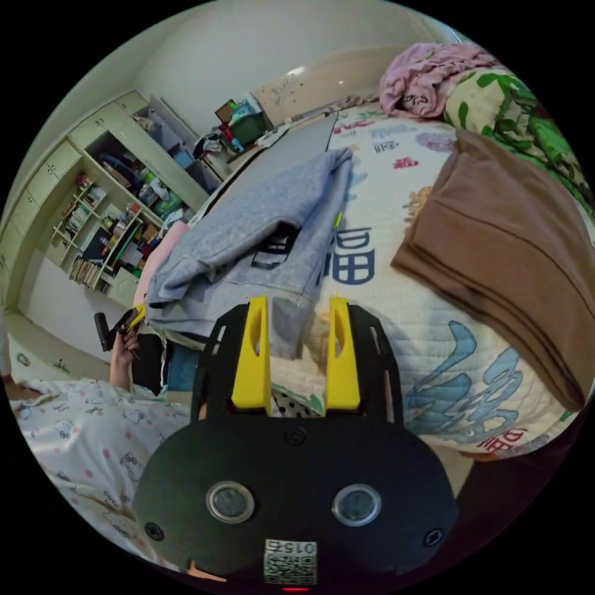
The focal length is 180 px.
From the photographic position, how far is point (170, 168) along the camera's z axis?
174.2 cm

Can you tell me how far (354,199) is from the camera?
0.26m

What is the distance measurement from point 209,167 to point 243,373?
2.97m

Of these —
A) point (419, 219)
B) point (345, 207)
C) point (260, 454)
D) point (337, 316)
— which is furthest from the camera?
point (345, 207)

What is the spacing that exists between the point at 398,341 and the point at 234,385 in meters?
0.15

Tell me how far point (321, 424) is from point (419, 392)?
5.47 inches

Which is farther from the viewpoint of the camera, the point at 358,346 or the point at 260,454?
the point at 358,346

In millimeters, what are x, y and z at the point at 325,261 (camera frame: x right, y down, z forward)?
(35, -54, 224)

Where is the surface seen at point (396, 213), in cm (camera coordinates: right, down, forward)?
(13.8, -12.5, 20.6)

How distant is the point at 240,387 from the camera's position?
65 mm

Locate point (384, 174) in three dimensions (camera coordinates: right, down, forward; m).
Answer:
(0.158, -0.235, 0.250)

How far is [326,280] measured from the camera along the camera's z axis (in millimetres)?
211

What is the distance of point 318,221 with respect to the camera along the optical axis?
0.780 feet

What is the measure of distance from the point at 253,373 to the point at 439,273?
0.18m

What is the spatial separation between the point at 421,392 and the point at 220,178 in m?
2.99

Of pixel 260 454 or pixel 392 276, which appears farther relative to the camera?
pixel 392 276

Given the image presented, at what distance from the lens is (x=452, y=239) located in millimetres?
132

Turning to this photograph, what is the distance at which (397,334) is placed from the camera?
0.499 ft

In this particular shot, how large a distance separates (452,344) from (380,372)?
0.12m

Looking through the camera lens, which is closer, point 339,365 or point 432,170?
point 339,365

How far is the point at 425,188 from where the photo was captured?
197mm

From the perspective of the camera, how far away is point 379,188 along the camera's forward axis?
240 mm

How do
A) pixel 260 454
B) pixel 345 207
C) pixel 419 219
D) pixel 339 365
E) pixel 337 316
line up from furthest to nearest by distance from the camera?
pixel 345 207 > pixel 419 219 > pixel 337 316 > pixel 339 365 > pixel 260 454
